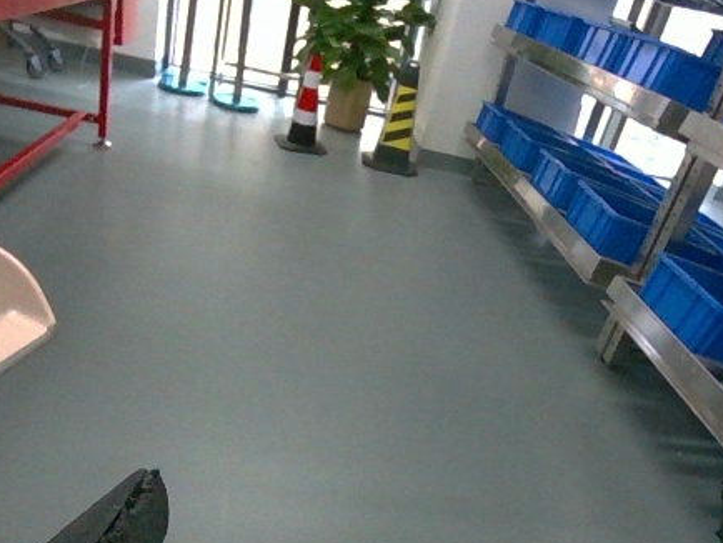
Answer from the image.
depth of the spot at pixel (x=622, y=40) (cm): 252.5
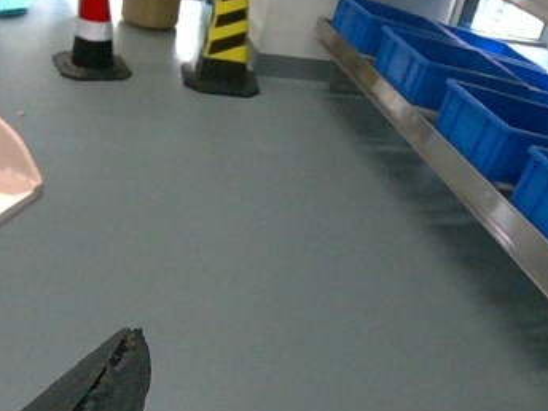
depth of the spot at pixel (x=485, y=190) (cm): 174.5
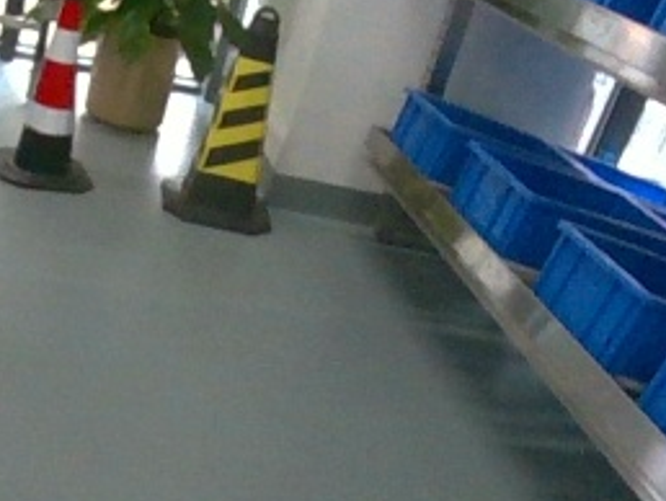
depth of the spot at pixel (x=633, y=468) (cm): 185.7
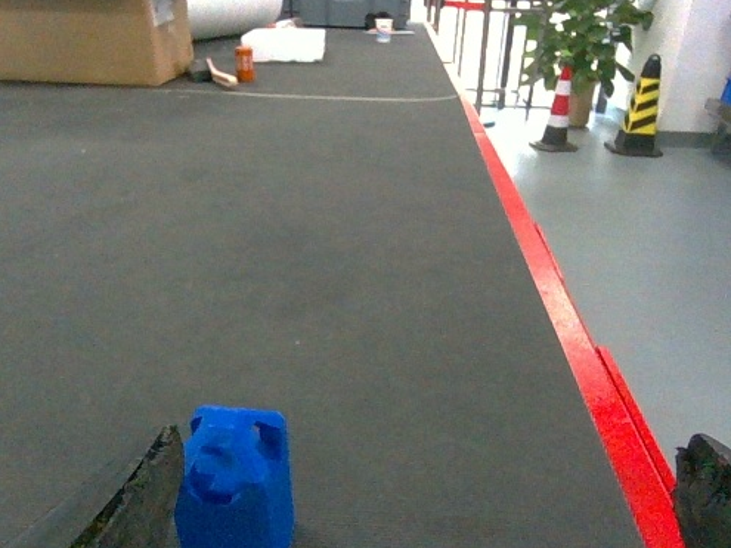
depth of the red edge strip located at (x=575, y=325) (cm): 53.7
